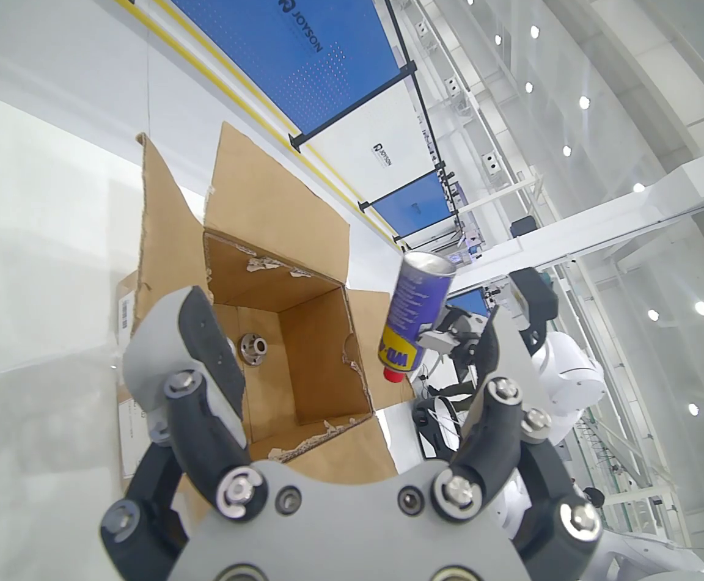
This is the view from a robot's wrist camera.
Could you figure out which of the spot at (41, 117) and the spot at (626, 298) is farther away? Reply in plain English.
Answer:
My answer is the spot at (626, 298).
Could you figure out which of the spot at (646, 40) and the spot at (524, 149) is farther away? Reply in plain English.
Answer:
My answer is the spot at (524, 149).
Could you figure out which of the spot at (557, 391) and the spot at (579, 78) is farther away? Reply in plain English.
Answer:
My answer is the spot at (579, 78).
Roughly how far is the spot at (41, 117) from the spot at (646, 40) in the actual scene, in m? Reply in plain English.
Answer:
Looks like 8.17 m.
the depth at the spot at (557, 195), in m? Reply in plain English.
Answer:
6.26 m from the camera.
